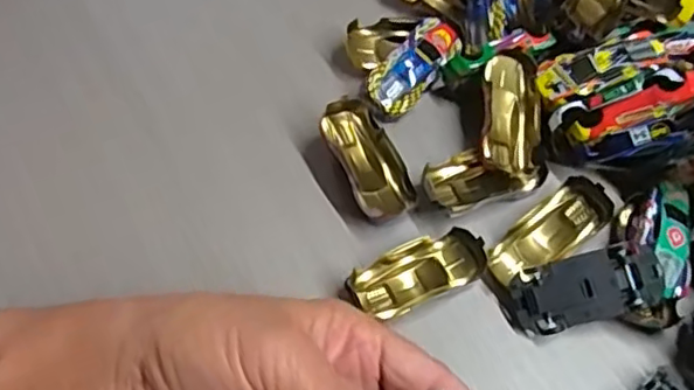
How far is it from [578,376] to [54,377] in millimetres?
218

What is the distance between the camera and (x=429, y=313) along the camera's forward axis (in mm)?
317

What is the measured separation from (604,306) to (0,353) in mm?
245

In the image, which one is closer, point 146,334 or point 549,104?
point 146,334

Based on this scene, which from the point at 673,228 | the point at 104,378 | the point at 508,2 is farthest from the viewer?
the point at 508,2

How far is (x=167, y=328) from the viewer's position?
23.0cm

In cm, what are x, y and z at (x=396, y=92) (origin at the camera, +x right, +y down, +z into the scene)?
(2.6, -5.3, 35.5)

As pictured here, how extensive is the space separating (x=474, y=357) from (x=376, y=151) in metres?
0.111

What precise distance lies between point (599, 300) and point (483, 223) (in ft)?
0.211

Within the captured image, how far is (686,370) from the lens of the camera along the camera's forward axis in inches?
12.40

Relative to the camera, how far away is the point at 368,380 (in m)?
0.246

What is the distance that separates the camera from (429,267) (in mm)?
328

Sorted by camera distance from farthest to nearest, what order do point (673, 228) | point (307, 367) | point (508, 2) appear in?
point (508, 2) → point (673, 228) → point (307, 367)

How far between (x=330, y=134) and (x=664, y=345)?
183mm

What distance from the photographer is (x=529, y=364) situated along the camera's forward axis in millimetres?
313

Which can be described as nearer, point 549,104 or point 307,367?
point 307,367

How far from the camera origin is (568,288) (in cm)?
30.8

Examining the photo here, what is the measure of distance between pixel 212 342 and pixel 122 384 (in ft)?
0.136

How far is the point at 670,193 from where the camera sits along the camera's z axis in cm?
33.0

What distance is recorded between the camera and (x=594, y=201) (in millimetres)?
332

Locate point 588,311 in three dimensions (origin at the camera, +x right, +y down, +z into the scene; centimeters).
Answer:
(10.7, 5.2, 30.6)

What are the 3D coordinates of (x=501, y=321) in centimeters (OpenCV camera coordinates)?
(7.2, 5.9, 31.9)

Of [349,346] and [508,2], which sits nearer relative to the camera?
[349,346]
